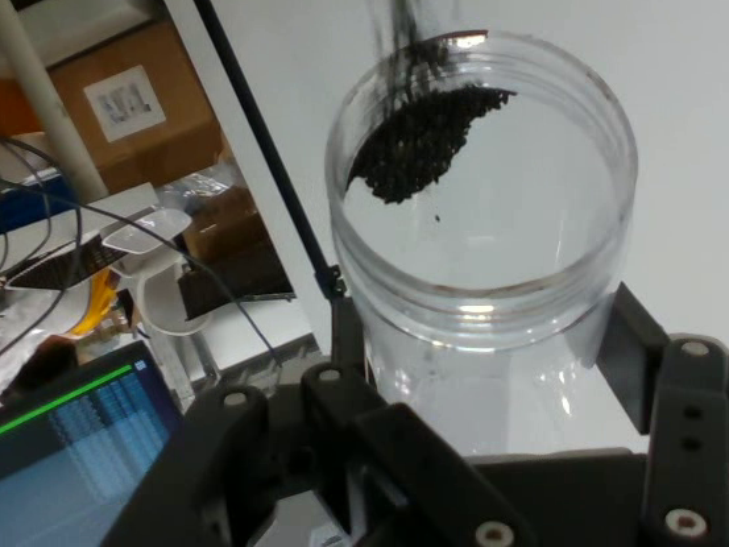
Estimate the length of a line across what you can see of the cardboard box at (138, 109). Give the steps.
Actual span ≈ 24.0 cm
Edges: (108, 42), (171, 180)
Apparent span = √((171 − 108)² + (180 − 42)²) = 152 px
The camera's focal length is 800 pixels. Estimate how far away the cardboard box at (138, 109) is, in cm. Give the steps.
Distance = focal length × actual span ÷ apparent span = 800 × 24.0 ÷ 152 = 126.3 cm
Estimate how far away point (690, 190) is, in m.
1.03
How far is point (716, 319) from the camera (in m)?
1.08
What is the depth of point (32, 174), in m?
1.21
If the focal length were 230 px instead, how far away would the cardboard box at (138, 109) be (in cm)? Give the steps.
Distance = focal length × actual span ÷ apparent span = 230 × 24.0 ÷ 152 = 36.3 cm
